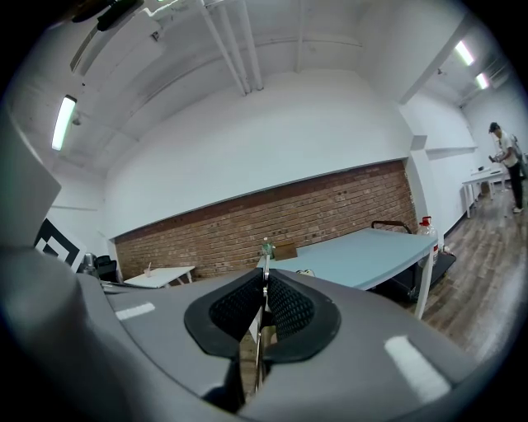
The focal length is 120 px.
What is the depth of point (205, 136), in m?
1.306
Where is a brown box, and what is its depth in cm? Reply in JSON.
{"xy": [285, 250], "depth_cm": 99.4}
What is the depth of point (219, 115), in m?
1.300
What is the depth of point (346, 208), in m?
1.170
